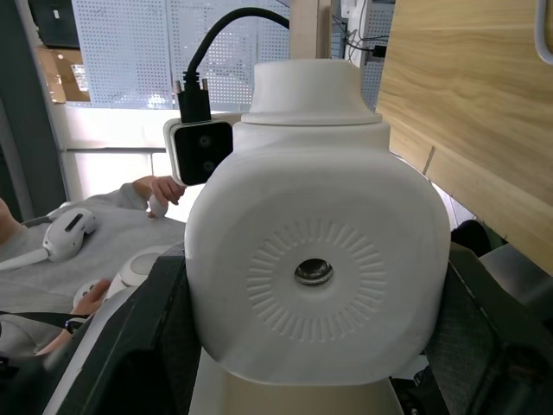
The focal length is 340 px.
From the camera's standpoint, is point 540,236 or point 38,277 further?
point 38,277

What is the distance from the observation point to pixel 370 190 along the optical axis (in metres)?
0.068

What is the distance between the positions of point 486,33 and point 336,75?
0.419 m

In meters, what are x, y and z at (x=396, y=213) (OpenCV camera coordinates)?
(0.024, 0.001, 0.069)

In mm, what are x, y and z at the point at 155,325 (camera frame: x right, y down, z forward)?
(-23, 22, 62)

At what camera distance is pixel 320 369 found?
0.082 m

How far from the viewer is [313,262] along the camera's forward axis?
0.079 meters

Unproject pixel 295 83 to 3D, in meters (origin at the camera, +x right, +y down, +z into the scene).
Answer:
(0.004, -0.027, 0.072)

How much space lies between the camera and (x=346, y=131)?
0.071 m

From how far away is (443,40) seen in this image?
18.08 inches

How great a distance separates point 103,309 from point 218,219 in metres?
0.278

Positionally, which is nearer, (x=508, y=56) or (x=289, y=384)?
(x=289, y=384)

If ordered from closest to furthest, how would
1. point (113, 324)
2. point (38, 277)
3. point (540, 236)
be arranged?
1. point (113, 324)
2. point (540, 236)
3. point (38, 277)

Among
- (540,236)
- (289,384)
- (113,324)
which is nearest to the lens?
(113,324)

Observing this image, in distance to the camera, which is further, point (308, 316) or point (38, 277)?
point (38, 277)

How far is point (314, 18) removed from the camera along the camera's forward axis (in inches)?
2.93

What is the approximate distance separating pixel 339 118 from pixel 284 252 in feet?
0.102

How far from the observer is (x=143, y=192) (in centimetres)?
93.8

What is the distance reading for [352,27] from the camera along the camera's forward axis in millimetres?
916

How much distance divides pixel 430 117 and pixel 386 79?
0.602ft

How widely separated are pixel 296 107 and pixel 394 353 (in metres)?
0.061

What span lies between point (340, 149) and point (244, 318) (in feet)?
0.143

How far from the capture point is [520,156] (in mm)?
336
